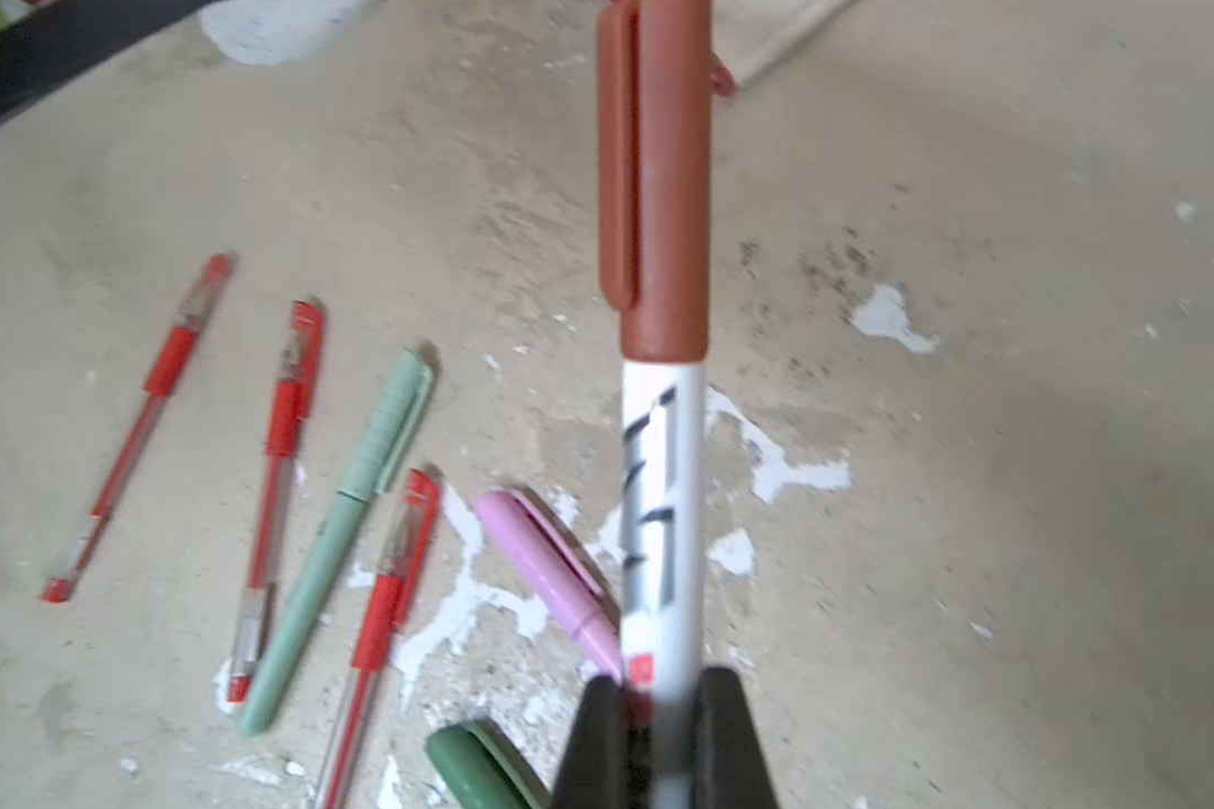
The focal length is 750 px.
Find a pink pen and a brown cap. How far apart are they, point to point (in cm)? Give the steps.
Pink pen: at (560, 573), depth ≈ 25.5 cm
Brown cap: at (657, 28), depth ≈ 8.3 cm
Difference across the image ≈ 11.9 cm
Depth difference = 25.5 − 8.3 = 17.2 cm
Distance = √(difference across the image² + depth difference²) = √(11.9² + 17.2²) = 20.9 cm
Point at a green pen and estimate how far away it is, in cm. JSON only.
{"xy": [382, 445], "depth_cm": 29.2}
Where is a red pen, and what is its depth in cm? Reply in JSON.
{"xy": [301, 357], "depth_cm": 32.3}
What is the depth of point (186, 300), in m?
0.350
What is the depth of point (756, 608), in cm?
24.6
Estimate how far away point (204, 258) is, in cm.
36.8
